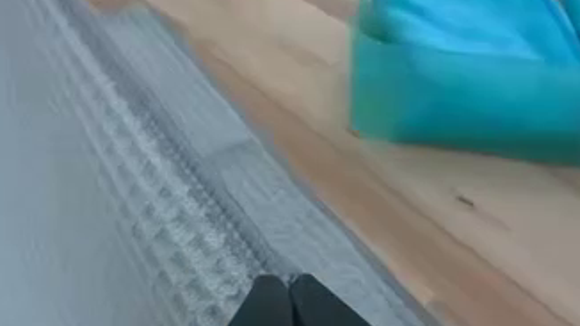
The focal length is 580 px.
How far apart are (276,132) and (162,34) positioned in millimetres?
132

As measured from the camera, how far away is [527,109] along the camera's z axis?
1.069 feet

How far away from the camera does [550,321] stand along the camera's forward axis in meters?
0.269

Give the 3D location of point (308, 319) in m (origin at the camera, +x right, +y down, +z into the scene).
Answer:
(0.003, 0.023, 0.084)

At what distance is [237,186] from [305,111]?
7.6 cm

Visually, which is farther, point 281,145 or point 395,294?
point 281,145

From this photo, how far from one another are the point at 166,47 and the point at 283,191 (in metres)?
0.158

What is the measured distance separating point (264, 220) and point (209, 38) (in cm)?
17.4

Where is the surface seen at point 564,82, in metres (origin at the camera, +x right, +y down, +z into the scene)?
(0.139, -0.040, 0.316)

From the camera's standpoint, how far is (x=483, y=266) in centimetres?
28.8

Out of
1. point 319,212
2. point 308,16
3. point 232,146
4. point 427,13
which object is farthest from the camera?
point 308,16

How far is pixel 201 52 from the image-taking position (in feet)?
1.322

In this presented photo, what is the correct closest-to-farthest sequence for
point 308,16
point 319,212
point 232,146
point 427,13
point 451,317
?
point 451,317, point 319,212, point 232,146, point 427,13, point 308,16

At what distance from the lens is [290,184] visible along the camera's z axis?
12.51 inches

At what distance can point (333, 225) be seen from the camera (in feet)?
0.980

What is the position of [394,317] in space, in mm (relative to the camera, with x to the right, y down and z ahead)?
(46, 69, 261)

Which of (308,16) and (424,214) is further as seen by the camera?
(308,16)

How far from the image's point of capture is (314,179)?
0.323m

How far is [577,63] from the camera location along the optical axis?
0.338m

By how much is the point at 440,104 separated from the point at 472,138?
2.9cm

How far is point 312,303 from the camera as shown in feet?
0.297

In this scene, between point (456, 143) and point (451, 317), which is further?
point (456, 143)
